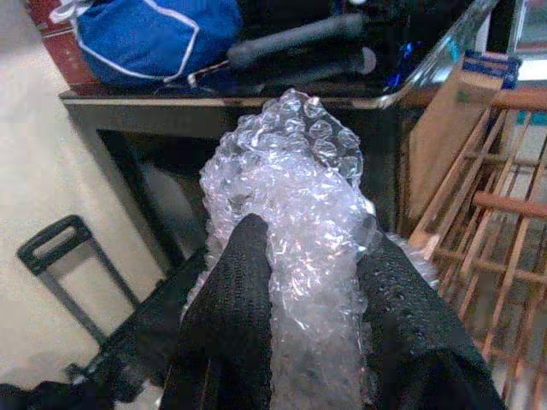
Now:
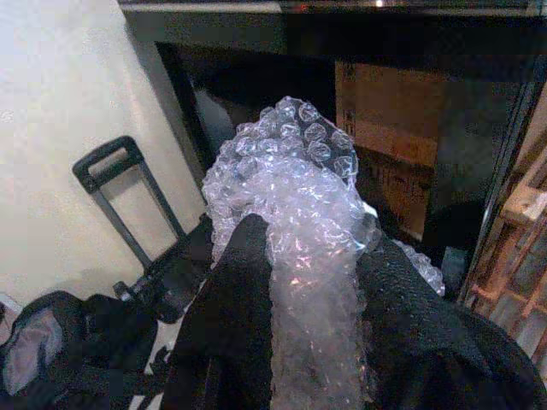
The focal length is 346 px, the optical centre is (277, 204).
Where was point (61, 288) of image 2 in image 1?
[4, 381]
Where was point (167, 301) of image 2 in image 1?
[125, 378]
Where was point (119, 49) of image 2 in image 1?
[63, 136]
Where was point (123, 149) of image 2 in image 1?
[70, 228]
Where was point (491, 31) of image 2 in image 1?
[350, 117]
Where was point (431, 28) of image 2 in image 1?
hidden
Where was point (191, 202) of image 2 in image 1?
[147, 272]
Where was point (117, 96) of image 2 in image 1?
[63, 179]
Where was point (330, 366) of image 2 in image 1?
moved
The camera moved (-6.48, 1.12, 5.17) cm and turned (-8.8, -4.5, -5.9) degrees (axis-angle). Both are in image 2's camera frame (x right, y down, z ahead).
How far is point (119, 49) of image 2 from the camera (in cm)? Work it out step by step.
Same point in image 1: (63, 136)
Lens distortion: small
With the camera's turn undone = (63, 136) rotated by (8.8, 4.5, 5.9) degrees = (101, 62)
Disparity in x = 101 - 119 = -18 px
Pixels from centre = 101 - 277 = -176 px
Depth = (focal length * move right - pixels from centre * move ahead) / disparity = (346 * (-6.48) - (-176) * 5.17) / (-18) = (-2242.08 - (-909.92)) / (-18) = -1332.16 / (-18) = 74.0 cm
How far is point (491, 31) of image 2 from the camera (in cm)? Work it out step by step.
Same point in image 1: (350, 117)
Lens distortion: small
With the camera's turn undone = (350, 117) rotated by (8.8, 4.5, 5.9) degrees = (396, 65)
Disparity in x = 396 - 491 = -95 px
Pixels from centre = 396 - 277 = 119 px
Depth = (focal length * move right - pixels from centre * move ahead) / disparity = (346 * (-6.48) - 119 * 5.17) / (-95) = (-2242.08 - 615.23) / (-95) = -2857.31 / (-95) = 30.1 cm
